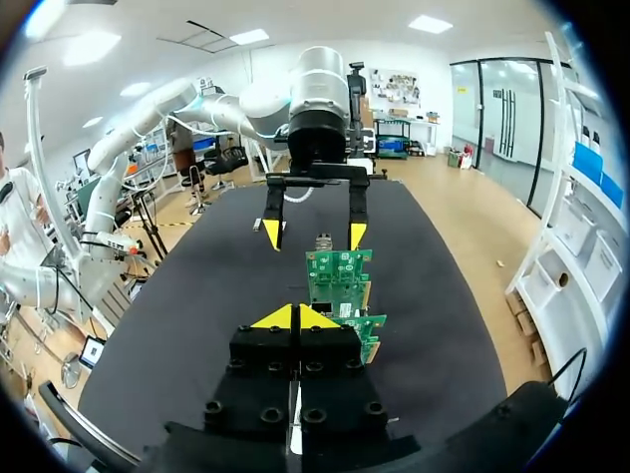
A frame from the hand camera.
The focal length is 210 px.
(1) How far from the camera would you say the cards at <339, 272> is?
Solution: 8.5 in.
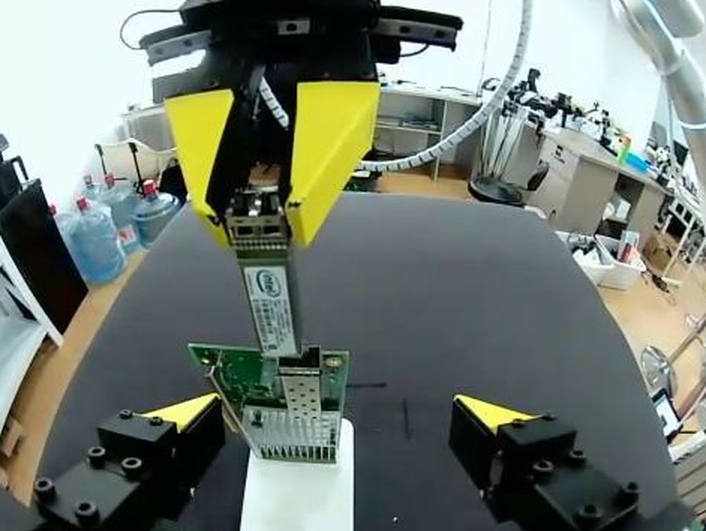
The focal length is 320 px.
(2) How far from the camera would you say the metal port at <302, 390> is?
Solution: 5.0 in.
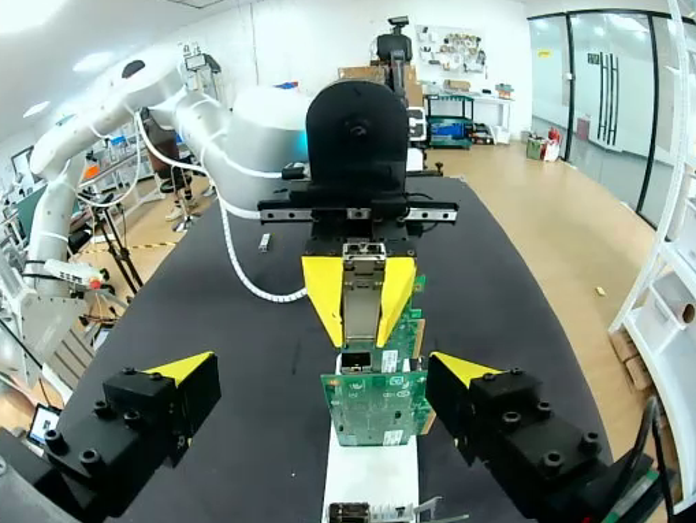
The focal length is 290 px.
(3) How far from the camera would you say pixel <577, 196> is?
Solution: 86.6 in.
